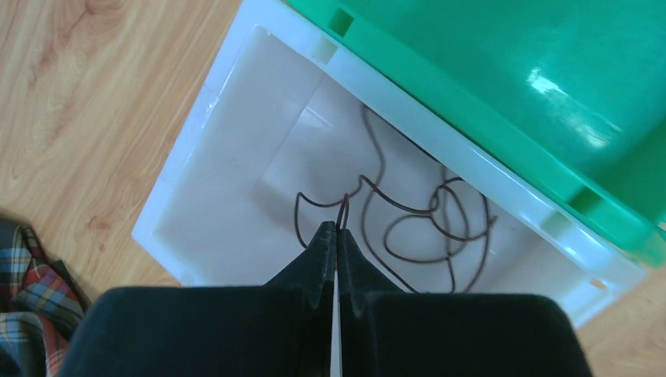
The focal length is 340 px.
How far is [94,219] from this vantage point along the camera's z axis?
0.890 ft

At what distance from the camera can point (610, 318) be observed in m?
0.169

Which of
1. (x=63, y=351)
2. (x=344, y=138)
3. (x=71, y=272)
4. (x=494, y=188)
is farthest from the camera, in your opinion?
(x=71, y=272)

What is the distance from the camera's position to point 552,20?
150 mm

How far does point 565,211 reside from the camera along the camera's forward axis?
9.6cm

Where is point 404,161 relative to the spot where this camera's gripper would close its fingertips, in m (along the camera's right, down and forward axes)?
(0.036, -0.035, 0.034)

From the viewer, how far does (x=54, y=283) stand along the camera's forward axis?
27.8cm

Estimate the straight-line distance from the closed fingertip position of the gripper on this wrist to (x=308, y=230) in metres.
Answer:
0.062

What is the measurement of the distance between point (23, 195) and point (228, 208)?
238 mm

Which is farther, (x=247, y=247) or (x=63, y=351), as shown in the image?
(x=63, y=351)

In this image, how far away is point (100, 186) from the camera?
26.2 centimetres

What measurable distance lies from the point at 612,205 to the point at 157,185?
160mm

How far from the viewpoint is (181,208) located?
0.492 feet

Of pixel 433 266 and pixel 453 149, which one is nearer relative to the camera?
pixel 453 149

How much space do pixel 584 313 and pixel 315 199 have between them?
14.1 cm

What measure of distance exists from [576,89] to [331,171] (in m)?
0.126

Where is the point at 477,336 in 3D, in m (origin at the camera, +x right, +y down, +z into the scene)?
(0.013, 0.013, 0.031)

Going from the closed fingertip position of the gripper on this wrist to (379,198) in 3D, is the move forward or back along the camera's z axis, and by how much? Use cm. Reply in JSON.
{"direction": "forward", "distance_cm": 4.2}

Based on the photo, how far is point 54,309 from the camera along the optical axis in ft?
0.879

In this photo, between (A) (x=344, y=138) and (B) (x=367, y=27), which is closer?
(B) (x=367, y=27)

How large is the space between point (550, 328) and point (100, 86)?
299 mm

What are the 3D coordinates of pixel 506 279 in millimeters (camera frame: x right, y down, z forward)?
(89, 46, 178)

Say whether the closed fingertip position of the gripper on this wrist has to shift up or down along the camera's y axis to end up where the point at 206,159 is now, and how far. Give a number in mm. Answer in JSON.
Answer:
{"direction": "up", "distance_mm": 32}

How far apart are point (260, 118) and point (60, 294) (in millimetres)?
257

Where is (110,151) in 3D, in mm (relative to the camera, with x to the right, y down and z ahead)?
(-171, -30, 251)

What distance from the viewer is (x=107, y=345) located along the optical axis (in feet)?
0.100

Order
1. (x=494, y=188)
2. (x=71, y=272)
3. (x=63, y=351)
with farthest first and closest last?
(x=71, y=272) > (x=63, y=351) > (x=494, y=188)
